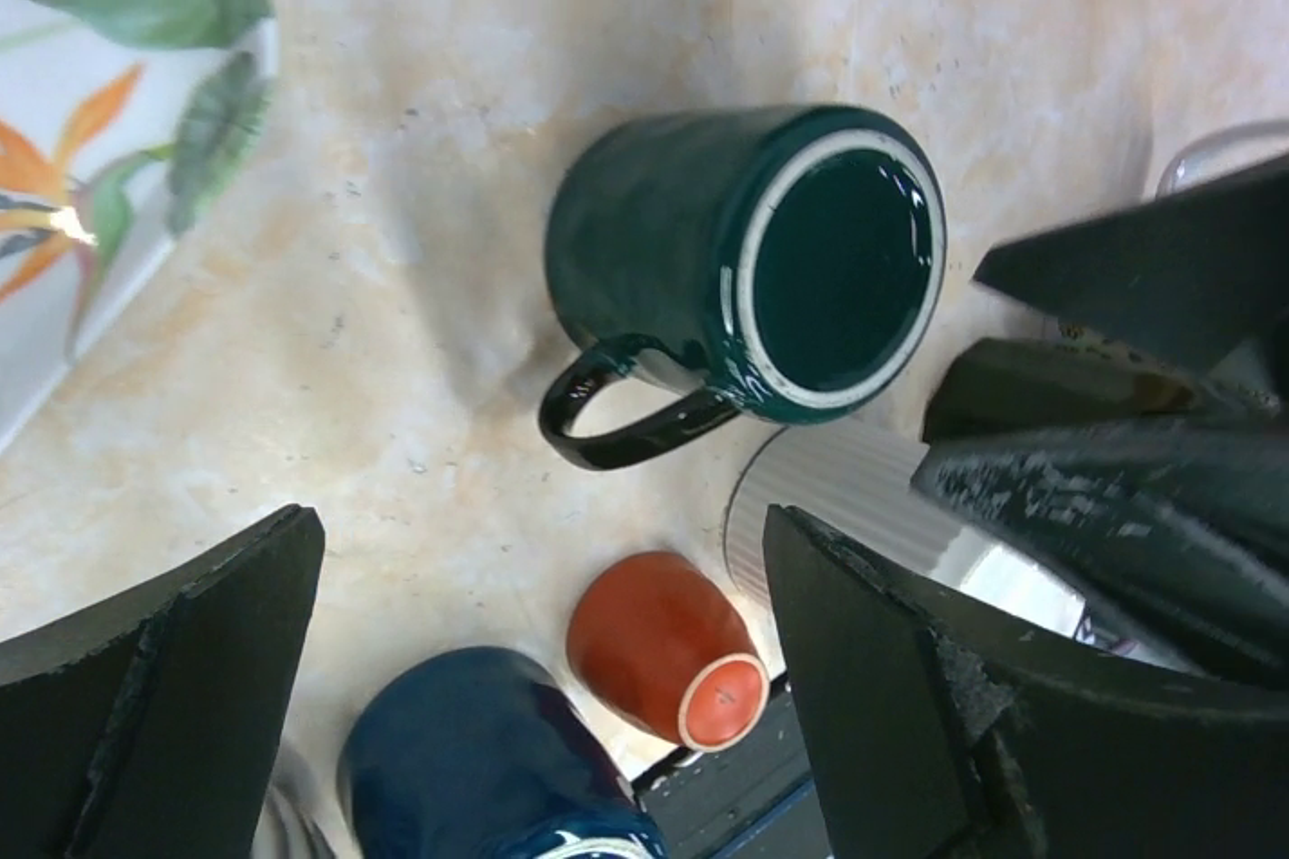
Query: How must the dark teal mug at (748, 244) translate in the camera frame (left/right, up/down, forward/back) to arrive where the leaf-printed tray at (8, 132) is?
Result: Left by 6.8 inches, up by 1.1 inches and forward by 0.0 inches.
Query: Which direction, right or left, gets the handle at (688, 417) over to the leaf-printed tray at (8, 132)?
Result: Left.
Query: Determine whether the handle is down or up from the leaf-printed tray at (8, 132) in the image.
Result: Down.
Query: Is the dark teal mug more than 2 inches wide? Return a boolean.
Result: True
